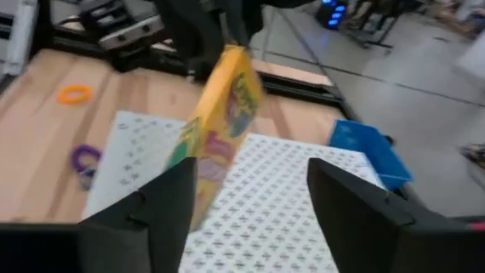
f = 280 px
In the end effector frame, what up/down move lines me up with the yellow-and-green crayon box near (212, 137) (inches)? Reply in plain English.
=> Should be 0.1 in up.
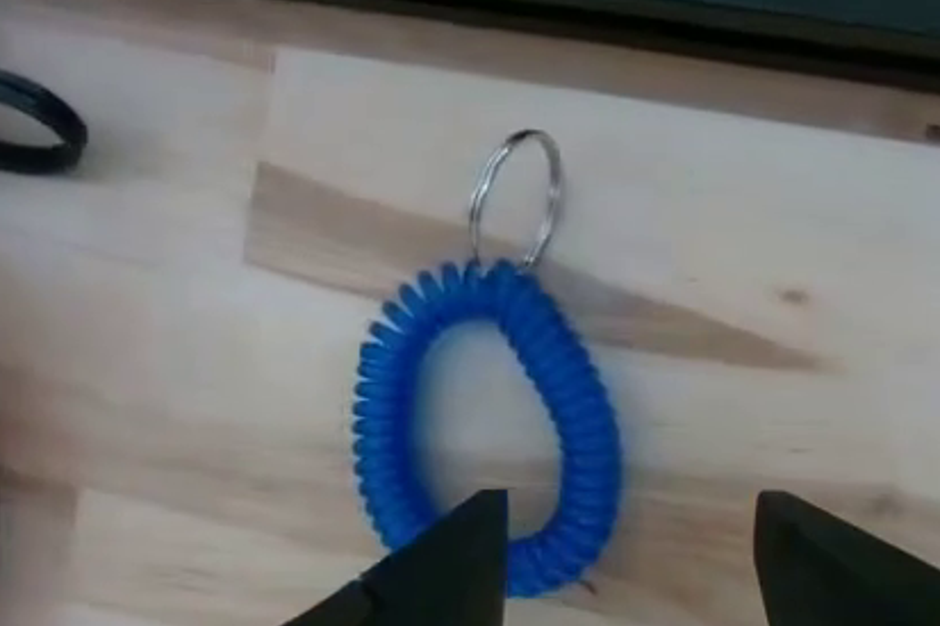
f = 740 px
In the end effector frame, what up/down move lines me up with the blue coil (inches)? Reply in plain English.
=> Should be 1.1 in up.
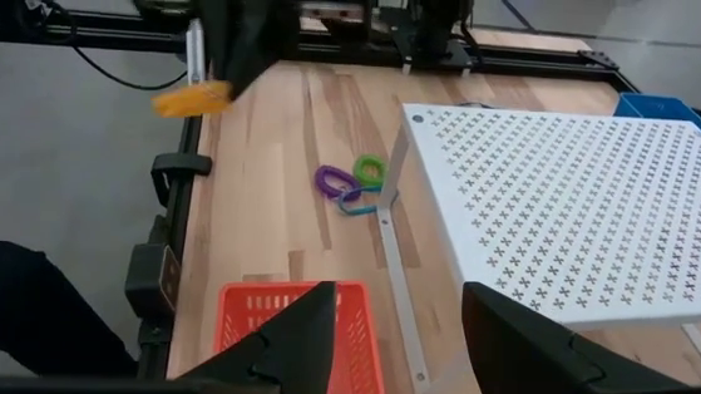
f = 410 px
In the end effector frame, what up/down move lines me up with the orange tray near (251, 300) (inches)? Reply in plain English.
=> Should be 4.3 in down.
